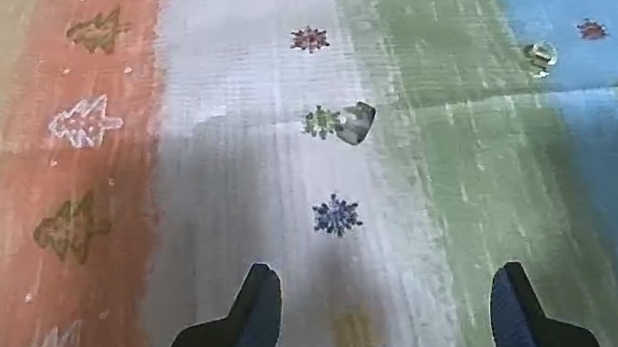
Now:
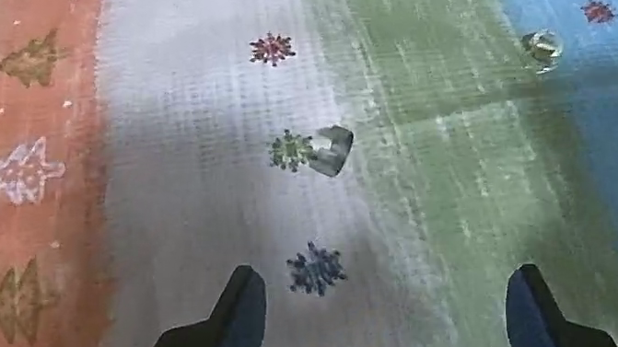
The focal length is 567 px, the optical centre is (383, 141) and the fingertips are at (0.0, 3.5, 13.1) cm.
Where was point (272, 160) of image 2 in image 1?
[304, 129]
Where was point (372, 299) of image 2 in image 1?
[381, 243]
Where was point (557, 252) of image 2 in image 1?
[541, 222]
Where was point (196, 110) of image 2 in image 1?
[242, 83]
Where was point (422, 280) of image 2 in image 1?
[424, 230]
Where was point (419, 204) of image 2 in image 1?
[426, 171]
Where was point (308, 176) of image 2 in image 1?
[334, 143]
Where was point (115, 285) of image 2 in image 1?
[162, 219]
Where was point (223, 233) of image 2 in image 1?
[259, 185]
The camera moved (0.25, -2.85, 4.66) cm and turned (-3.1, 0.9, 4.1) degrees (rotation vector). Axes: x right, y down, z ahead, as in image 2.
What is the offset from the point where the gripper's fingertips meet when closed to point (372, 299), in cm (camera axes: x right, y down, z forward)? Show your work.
Match in image 1: (381, 243)
Lens distortion: small
Corrected for the turn = (381, 243) rotated by (3.1, -0.9, -4.1) degrees = (378, 212)
Parallax in y = 212 − 299 = -87 px
Pixels from centre = 212 − 141 = 71 px
Depth = (focal length × move down − pixels from centre × move ahead) / parallax = (567 × (-2.85) − 71 × 4.66) / (-87) = (-1615.95 − 330.86) / (-87) = -1946.81 / (-87) = 22.4 cm
Right of the camera ≈ -0.5 cm
Down from the camera ≈ 6.4 cm
Offset = (right, down, depth) − fingertips = (-0.5, 6.4, 22.4) − (0.0, 3.5, 13.1) = (-0.5, 2.9, 9.3) cm
If I closed now, would that point be between the fingertips? no
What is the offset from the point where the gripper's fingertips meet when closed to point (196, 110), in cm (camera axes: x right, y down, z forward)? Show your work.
Match in image 1: (242, 83)
Lens distortion: small
Corrected for the turn = (242, 83) rotated by (3.1, -0.9, -4.1) degrees = (227, 62)
Parallax in y = 62 − 110 = -48 px
Pixels from centre = 62 − 141 = -79 px
Depth = (focal length × move down − pixels from centre × move ahead) / parallax = (567 × (-2.85) − (-79) × 4.66) / (-48) = (-1615.95 − (-368.14)) / (-48) = -1247.81 / (-48) = 26.0 cm
Right of the camera ≈ -8.9 cm
Down from the camera ≈ -1.5 cm
Offset = (right, down, depth) − fingertips = (-8.9, -1.5, 26.0) − (0.0, 3.5, 13.1) = (-8.9, -5.0, 12.9) cm
If I closed now, would that point be between the fingertips? no
